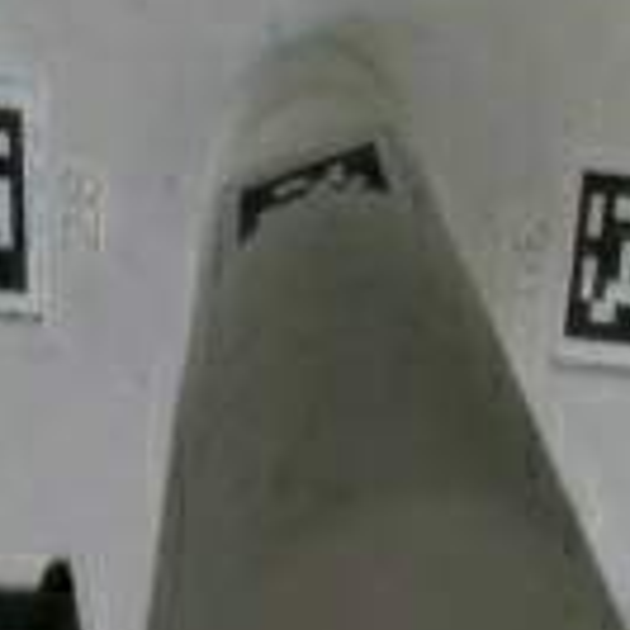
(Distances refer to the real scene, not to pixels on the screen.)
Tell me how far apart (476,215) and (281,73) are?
0.142 feet

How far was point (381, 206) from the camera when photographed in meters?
0.085

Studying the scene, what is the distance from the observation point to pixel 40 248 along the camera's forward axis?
14.1 cm

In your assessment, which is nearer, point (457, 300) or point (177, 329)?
point (457, 300)

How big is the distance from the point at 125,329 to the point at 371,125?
2.28 inches

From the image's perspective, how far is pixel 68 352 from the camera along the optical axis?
5.76 inches

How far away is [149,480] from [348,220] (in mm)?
84

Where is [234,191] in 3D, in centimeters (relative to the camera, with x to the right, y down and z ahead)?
(-1.2, -1.0, 10.9)

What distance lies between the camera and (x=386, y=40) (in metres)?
0.138

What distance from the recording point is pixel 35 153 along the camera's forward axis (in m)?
0.137

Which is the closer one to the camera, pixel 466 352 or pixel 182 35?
pixel 466 352

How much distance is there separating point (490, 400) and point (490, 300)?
88 millimetres

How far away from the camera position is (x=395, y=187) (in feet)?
0.312

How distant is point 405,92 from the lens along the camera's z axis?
14.0 centimetres

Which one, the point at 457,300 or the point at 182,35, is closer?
the point at 457,300

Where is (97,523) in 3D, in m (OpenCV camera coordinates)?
(-0.044, 0.023, 0.154)

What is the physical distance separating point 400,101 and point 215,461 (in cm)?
8.4

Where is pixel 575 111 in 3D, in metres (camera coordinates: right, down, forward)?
(0.051, -0.022, 0.143)

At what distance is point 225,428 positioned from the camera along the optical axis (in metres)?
0.066

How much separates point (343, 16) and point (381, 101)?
14mm

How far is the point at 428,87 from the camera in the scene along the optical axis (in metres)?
0.140
